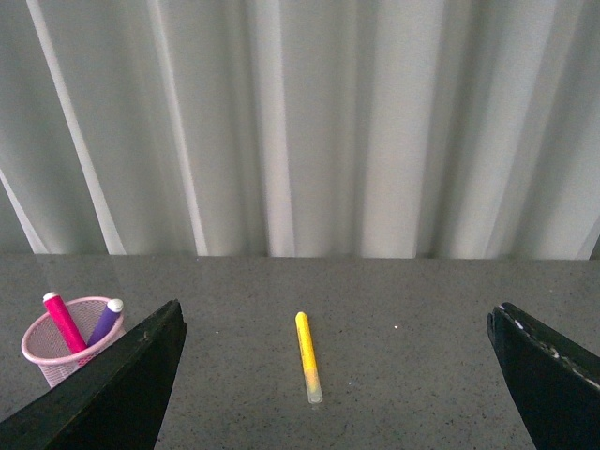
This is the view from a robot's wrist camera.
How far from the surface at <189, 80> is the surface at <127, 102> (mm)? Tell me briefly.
Just about 125 millimetres.
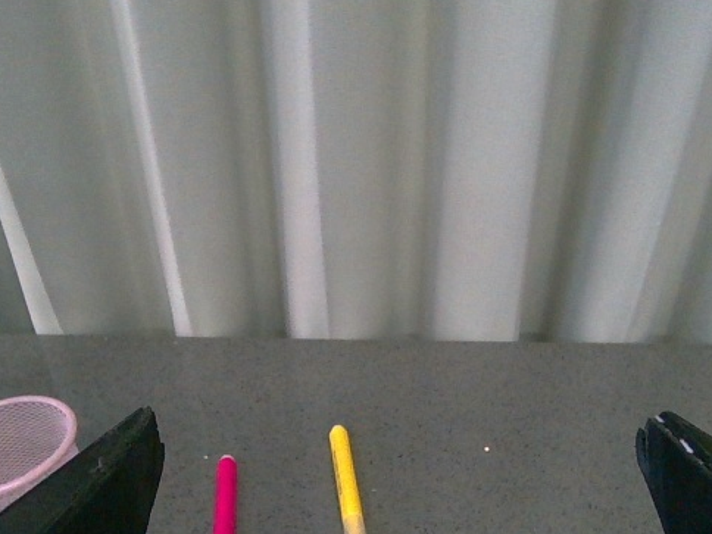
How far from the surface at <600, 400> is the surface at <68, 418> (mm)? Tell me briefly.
Just about 459 millimetres.
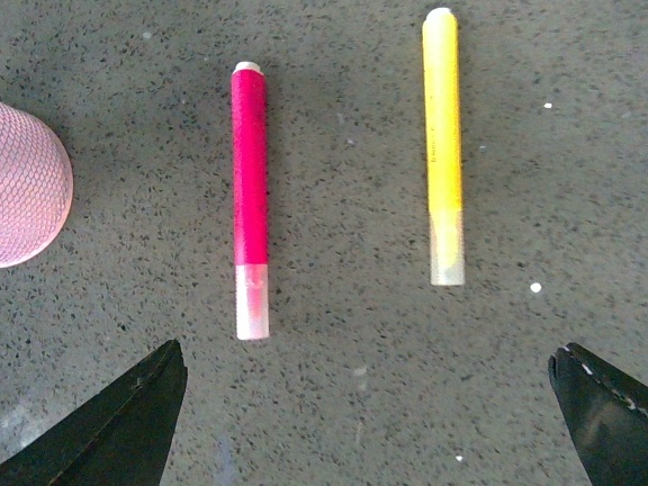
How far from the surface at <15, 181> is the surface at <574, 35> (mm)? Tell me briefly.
Just about 269 millimetres.
